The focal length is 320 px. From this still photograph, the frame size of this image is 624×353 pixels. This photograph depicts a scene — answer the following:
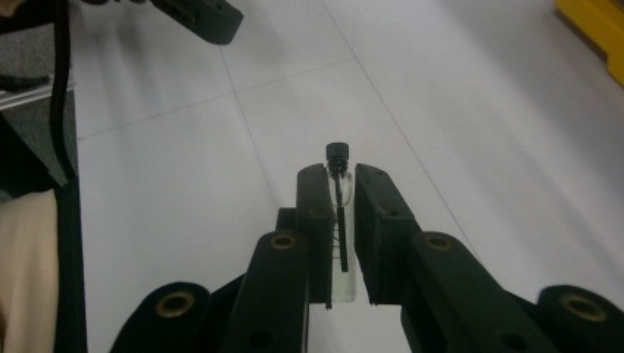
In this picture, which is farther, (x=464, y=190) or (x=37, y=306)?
(x=37, y=306)

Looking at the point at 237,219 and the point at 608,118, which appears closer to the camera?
the point at 237,219

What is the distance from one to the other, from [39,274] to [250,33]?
25.0 cm

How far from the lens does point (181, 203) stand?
0.19 metres

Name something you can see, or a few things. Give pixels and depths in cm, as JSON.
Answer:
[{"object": "black cap", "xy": [337, 152], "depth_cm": 9.0}]

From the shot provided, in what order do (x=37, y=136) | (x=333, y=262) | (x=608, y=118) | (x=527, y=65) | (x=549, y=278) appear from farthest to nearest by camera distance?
(x=37, y=136) > (x=527, y=65) > (x=608, y=118) > (x=549, y=278) > (x=333, y=262)

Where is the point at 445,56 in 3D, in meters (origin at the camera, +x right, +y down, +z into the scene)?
(0.100, -0.090, 0.238)

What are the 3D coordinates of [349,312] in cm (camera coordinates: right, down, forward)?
(1.9, 7.0, 16.2)

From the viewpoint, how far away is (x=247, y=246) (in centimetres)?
17.7

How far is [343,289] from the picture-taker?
83 mm

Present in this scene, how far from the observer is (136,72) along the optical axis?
9.07 inches

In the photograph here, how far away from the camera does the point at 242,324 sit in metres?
0.05

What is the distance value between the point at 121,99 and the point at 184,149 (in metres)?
0.07

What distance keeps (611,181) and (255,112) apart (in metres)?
0.23

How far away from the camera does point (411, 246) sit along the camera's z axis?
0.07m

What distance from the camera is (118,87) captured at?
0.737ft

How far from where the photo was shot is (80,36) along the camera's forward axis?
0.810 ft

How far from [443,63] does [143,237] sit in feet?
0.76
